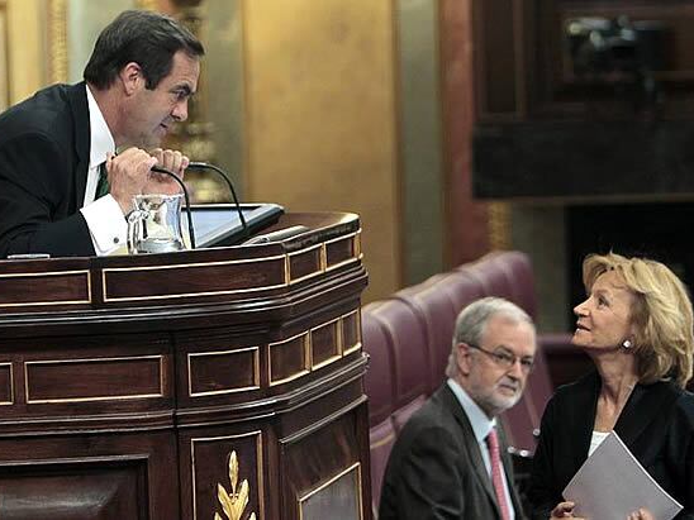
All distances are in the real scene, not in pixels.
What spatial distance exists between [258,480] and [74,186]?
3.14ft

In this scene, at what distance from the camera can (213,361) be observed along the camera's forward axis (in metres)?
6.03

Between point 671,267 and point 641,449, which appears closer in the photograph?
point 641,449

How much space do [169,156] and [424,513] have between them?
1994mm

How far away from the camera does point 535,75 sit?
56.9 feet

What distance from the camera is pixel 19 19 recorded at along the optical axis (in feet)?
57.3

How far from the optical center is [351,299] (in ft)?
22.9

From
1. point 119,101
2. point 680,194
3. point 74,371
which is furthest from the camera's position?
point 680,194

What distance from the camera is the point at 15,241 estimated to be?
6553mm

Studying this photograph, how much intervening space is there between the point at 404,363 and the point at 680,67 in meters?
6.74

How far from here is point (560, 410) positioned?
324 inches

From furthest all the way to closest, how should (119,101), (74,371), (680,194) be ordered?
(680,194), (119,101), (74,371)

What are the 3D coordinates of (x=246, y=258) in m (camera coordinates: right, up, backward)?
(-0.15, 0.00, -6.10)

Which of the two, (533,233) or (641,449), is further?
(533,233)

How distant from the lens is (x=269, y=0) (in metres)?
19.0

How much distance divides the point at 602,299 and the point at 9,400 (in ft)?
8.05

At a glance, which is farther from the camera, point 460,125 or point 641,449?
point 460,125

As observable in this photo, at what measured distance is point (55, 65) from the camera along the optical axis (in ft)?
58.0

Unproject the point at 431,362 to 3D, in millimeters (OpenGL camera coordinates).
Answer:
(234, -285, -11423)

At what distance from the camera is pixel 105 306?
5.97 m

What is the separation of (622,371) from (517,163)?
29.9 ft

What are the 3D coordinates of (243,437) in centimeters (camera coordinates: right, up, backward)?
(-15, -26, -612)

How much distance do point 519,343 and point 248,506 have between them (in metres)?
3.20
